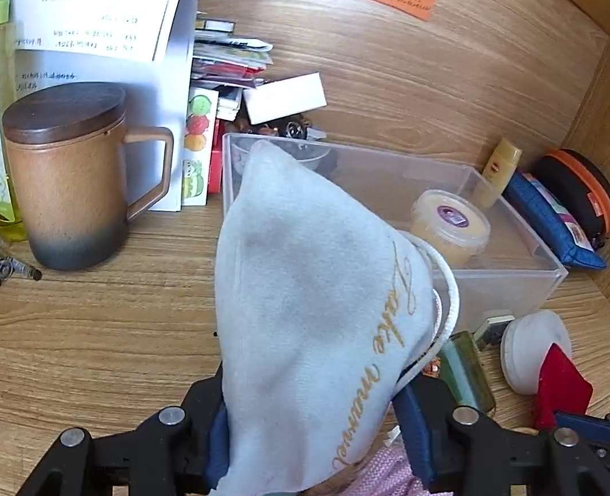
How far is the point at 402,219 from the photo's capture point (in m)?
0.36

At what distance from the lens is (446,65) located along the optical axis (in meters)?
0.36

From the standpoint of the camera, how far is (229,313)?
8.3cm

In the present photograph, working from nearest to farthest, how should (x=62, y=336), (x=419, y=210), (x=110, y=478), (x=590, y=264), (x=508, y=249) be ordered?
1. (x=110, y=478)
2. (x=62, y=336)
3. (x=419, y=210)
4. (x=508, y=249)
5. (x=590, y=264)

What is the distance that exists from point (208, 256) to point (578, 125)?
0.57 meters

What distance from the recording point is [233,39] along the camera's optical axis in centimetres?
25.2

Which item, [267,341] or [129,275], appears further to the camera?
[129,275]

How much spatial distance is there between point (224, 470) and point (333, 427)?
1.25 inches

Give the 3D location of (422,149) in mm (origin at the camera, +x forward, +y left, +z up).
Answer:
(437, -156, 133)

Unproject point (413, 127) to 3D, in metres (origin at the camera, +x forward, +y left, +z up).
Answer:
(0.414, -0.137, 0.155)

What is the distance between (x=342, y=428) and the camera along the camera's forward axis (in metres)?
0.09

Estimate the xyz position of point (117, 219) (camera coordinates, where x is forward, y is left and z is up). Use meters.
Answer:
(0.224, 0.134, 0.021)

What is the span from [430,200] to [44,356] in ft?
0.99

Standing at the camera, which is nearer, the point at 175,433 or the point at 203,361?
the point at 175,433

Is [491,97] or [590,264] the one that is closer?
[590,264]

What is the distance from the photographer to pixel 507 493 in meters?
0.05

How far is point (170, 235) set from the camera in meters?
0.27

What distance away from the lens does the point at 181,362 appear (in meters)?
0.19

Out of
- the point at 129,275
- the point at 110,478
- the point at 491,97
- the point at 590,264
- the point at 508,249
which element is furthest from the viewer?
the point at 491,97

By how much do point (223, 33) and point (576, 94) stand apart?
0.52m

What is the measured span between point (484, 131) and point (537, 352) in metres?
0.34

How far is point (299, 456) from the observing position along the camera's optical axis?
0.278 ft

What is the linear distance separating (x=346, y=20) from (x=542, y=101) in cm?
32.1
